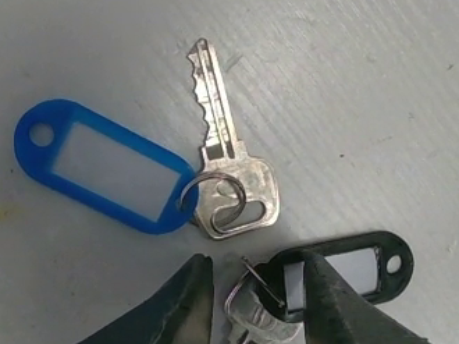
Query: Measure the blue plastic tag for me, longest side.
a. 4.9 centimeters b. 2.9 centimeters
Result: a
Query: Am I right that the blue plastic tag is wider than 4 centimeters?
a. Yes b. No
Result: b
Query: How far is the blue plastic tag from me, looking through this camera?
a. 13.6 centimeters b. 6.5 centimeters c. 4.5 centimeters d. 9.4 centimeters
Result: a
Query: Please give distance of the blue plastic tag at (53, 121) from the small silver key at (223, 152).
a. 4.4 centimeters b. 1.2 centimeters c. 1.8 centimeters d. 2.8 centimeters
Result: a
